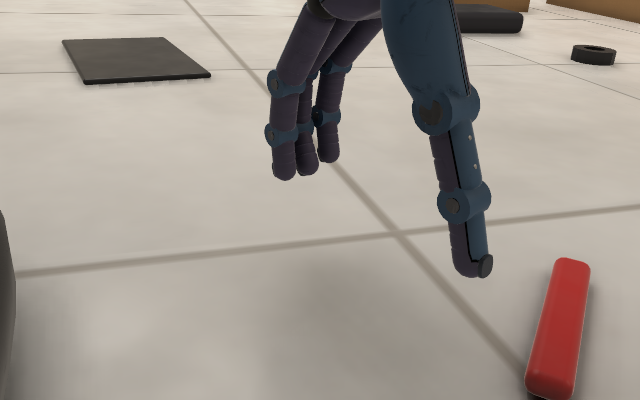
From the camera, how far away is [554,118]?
0.71 meters

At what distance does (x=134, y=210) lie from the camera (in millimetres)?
433

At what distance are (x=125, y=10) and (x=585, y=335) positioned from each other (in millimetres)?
1201

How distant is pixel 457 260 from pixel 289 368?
0.10 meters

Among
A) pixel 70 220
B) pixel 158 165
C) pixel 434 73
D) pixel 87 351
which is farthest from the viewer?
pixel 158 165

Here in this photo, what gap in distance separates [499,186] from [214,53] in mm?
572

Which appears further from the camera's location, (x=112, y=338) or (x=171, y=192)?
(x=171, y=192)

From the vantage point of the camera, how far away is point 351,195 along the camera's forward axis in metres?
0.48

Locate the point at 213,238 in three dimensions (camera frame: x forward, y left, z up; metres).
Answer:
(0.402, 0.072, -0.026)

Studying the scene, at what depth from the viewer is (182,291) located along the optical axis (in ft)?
1.13

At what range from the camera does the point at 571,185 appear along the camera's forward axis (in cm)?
52.5

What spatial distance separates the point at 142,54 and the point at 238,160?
416 millimetres

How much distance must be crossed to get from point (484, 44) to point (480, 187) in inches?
38.43

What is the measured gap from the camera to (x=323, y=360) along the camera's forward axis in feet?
0.97

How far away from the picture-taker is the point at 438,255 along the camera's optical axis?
39.9 centimetres

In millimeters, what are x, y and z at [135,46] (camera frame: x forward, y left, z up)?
(910, 280, 233)

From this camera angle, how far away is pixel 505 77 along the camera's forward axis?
2.954 ft

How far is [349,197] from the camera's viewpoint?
475mm

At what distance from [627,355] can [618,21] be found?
1.53 meters

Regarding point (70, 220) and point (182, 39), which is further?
point (182, 39)

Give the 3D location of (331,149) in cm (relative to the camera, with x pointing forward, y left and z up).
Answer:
(36.6, -0.7, 3.1)

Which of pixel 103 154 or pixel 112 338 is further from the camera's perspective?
pixel 103 154

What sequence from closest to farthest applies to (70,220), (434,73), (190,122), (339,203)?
(434,73) < (70,220) < (339,203) < (190,122)
